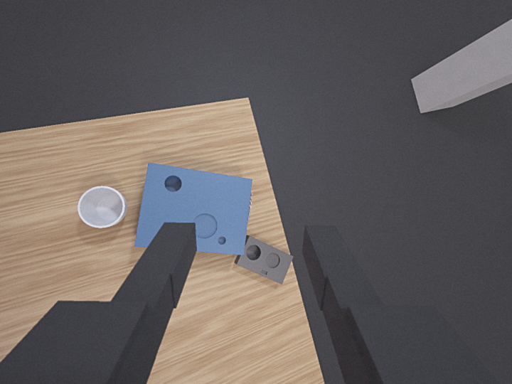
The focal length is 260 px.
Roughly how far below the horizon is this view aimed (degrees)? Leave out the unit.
73
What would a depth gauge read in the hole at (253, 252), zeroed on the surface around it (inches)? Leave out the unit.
0.9
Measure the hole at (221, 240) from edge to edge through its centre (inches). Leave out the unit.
0.5
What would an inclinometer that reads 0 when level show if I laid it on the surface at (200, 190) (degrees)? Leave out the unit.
0
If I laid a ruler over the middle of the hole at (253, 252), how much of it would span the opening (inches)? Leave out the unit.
1.1
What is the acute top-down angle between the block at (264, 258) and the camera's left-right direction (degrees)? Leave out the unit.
25
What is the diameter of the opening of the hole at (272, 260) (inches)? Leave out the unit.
1.1
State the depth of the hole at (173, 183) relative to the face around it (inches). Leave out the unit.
1.2
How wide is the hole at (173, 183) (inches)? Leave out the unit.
1.1
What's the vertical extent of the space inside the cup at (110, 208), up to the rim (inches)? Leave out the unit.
2.0
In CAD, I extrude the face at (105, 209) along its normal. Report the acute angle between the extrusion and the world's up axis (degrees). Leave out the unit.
0
